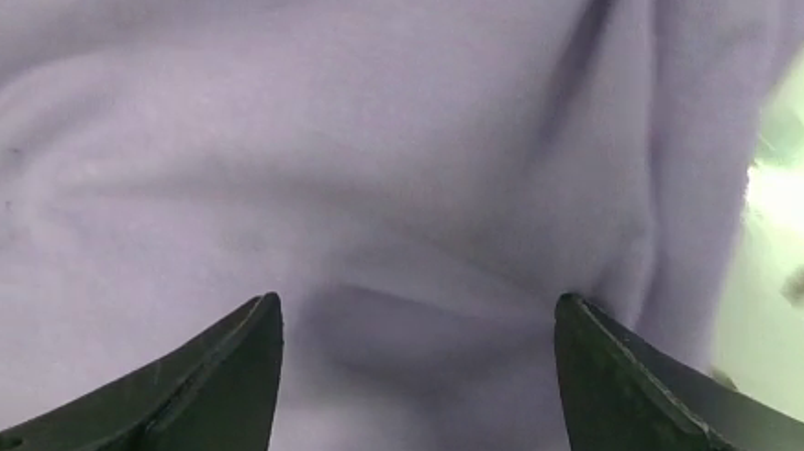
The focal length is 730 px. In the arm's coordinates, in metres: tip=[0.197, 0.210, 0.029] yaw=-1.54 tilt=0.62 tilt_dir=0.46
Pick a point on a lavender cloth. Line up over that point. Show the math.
Lavender cloth: at (415, 55)
Spot straight below the gripper: (433, 291)
Offset right in the picture ≈ -0.002 m
Offset up in the picture ≈ 0.052 m
Picture right, in the arm's axes = (cos(yaw), sin(yaw)) = (cos(-1.54), sin(-1.54)) = (0.031, -1.000)
Picture up, in the arm's axes = (-sin(yaw), cos(yaw)) = (1.000, 0.031)
Move = offset right × picture right + offset up × picture up = -0.002 × (0.031, -1.000) + 0.052 × (1.000, 0.031) = (0.052, 0.004) m
New position = tip + move = (0.197, 0.210) + (0.052, 0.004) = (0.249, 0.214) m
Length of the move = √(0.052² + 0.004²) = 0.052 m
Lined up already (within 0.02 m)? 0.052 ≥ 0.02, so no
